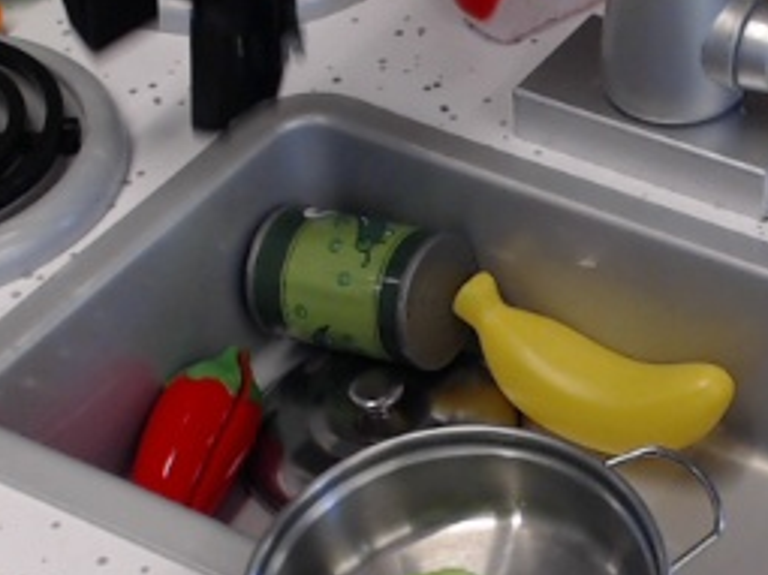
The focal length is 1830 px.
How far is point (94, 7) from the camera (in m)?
0.548
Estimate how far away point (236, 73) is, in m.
0.514
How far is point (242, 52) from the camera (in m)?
0.511
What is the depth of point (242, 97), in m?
0.539
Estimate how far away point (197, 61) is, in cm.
51.5
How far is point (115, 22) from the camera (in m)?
0.560
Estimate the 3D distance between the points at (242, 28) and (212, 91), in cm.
2.4
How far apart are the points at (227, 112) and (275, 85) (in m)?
0.020
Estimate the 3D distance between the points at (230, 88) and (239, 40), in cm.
1.7
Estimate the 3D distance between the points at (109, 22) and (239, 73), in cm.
6.9
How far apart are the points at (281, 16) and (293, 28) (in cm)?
0.6
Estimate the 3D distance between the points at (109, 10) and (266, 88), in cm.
5.7
